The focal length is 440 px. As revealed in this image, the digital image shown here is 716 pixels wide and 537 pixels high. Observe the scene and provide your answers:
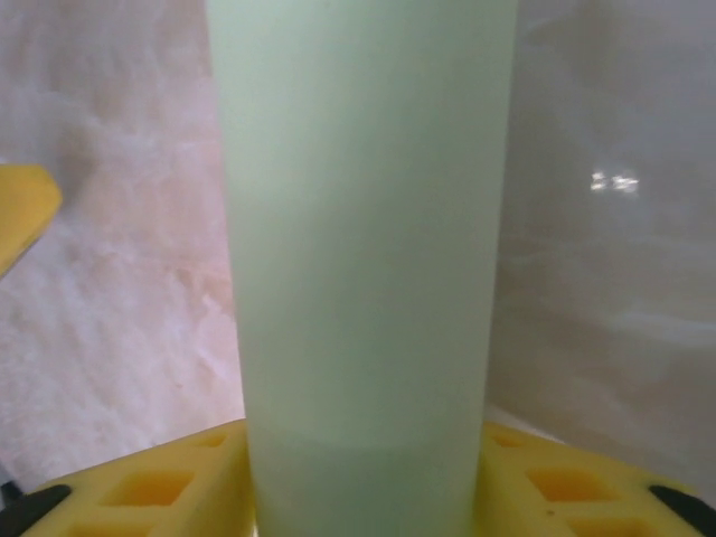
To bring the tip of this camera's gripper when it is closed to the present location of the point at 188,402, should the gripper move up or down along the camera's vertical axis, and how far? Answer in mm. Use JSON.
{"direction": "down", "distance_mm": 19}

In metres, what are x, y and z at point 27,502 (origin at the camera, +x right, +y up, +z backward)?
(-0.046, -0.032, -0.060)

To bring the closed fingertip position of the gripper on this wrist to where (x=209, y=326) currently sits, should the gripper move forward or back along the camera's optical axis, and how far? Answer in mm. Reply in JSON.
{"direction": "forward", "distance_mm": 70}

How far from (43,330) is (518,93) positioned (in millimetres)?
295

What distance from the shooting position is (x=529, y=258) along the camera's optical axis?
9.2 centimetres

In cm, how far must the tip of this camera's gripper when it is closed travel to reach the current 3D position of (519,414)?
3.8

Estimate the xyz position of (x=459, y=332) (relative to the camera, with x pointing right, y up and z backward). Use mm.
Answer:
(15, -9, -64)

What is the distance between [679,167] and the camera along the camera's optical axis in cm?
7.4

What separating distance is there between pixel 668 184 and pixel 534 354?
0.137ft

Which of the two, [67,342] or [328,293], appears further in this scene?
[67,342]

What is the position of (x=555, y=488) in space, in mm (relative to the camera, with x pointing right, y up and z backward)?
(32, -34, -70)

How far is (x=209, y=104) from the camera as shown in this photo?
0.137 m

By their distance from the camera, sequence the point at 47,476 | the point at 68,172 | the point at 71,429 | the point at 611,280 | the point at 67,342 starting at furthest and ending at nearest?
the point at 47,476 → the point at 71,429 → the point at 67,342 → the point at 68,172 → the point at 611,280

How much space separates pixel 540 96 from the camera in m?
0.084

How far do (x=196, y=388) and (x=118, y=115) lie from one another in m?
0.111

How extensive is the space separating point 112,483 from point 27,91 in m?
0.219

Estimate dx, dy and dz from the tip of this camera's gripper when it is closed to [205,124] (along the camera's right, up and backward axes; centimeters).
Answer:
(-5.0, 8.3, -4.7)

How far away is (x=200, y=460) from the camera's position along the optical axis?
72mm

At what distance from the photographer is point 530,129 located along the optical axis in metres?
0.086

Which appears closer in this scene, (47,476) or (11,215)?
(11,215)

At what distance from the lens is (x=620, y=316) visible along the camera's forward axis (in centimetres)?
8.5

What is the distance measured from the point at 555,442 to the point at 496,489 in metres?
0.015

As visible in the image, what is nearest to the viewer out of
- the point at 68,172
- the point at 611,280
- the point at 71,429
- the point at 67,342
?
the point at 611,280

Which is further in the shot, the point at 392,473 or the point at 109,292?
the point at 109,292

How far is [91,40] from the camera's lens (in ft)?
0.545

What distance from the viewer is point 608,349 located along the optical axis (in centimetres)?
8.7
